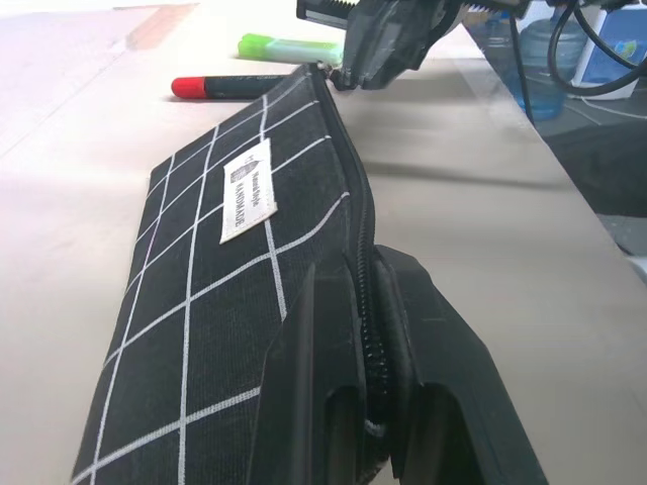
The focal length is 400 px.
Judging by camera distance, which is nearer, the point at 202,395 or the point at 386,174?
the point at 202,395

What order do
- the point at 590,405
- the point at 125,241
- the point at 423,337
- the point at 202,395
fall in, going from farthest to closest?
the point at 125,241 > the point at 590,405 > the point at 202,395 > the point at 423,337

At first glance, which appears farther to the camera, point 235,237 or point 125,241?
point 125,241

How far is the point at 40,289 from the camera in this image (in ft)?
0.638

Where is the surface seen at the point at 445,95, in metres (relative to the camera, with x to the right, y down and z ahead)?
(0.095, -0.115, 0.311)

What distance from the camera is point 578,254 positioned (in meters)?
0.183

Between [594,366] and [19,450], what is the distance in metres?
0.209

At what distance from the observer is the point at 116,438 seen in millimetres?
119

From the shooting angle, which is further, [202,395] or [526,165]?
[526,165]

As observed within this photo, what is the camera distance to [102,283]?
0.640ft

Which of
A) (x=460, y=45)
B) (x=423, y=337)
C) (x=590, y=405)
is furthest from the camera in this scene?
(x=460, y=45)

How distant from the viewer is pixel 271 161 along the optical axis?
164 millimetres

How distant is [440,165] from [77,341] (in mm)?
210

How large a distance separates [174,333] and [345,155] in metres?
0.082

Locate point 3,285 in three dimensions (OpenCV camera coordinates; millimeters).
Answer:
(-162, 22, 199)

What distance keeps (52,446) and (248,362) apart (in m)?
0.093

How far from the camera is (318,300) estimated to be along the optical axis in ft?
0.227

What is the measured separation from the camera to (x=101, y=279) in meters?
0.197

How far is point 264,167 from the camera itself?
0.537 ft

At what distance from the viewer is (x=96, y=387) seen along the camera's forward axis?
150mm

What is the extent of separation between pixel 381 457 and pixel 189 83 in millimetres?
335

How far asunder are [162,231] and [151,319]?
0.173 feet

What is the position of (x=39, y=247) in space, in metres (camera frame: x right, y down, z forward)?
(-0.157, 0.003, 0.218)
